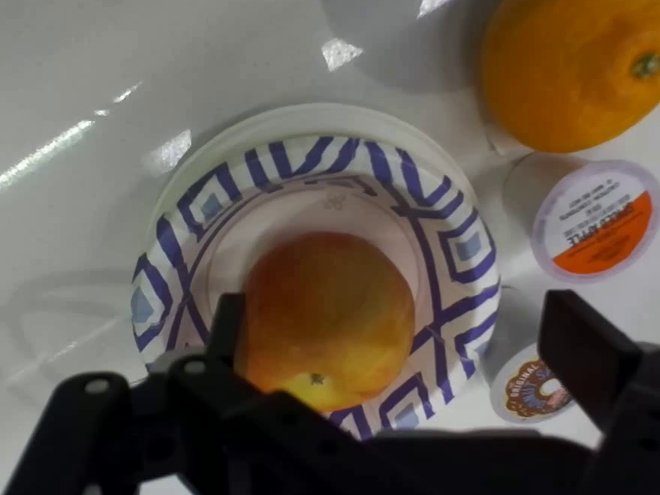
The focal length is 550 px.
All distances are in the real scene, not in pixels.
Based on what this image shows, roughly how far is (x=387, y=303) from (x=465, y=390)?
12.0cm

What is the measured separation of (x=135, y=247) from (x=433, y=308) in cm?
13.8

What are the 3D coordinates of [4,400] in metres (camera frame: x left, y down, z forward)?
(0.162, 0.077, 0.265)

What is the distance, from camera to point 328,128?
7.94 inches

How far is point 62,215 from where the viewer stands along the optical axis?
228mm

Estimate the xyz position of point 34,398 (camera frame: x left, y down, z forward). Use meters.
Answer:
(0.148, 0.076, 0.266)

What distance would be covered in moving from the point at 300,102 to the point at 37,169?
0.365ft

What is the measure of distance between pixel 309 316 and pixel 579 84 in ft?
0.39

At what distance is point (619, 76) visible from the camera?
0.576 ft

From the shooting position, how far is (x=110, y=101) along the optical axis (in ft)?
0.69

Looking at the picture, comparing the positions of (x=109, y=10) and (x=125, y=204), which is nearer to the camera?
(x=109, y=10)

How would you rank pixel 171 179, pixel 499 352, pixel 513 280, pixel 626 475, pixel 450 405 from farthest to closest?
1. pixel 450 405
2. pixel 513 280
3. pixel 499 352
4. pixel 171 179
5. pixel 626 475

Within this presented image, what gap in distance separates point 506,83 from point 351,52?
59 mm

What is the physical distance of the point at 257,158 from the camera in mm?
194

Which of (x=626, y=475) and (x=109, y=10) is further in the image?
(x=109, y=10)

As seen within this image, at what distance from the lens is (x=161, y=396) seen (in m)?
0.11

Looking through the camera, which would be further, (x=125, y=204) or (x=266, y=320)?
(x=125, y=204)

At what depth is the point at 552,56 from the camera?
0.595 feet

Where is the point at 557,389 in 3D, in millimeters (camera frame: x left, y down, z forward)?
(-98, 62, 247)

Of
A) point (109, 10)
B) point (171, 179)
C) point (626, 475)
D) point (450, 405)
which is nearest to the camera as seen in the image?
point (626, 475)

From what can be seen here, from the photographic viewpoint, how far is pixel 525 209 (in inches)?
8.81

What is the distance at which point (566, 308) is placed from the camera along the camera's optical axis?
15.0 cm
